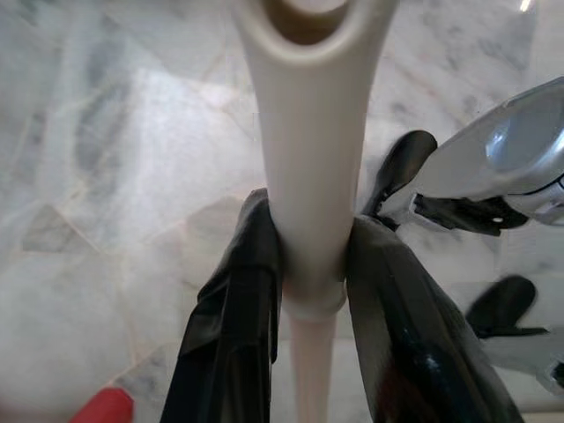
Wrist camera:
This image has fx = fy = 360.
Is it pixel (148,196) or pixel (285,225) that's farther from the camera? Pixel (148,196), it's more distant.
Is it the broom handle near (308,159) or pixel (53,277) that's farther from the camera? Pixel (53,277), it's more distant.
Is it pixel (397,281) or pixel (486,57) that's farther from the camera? Pixel (486,57), it's more distant.
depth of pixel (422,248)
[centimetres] Roughly 63.9 centimeters from the viewpoint.
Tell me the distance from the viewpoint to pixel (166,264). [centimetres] Around 62.4 centimeters.
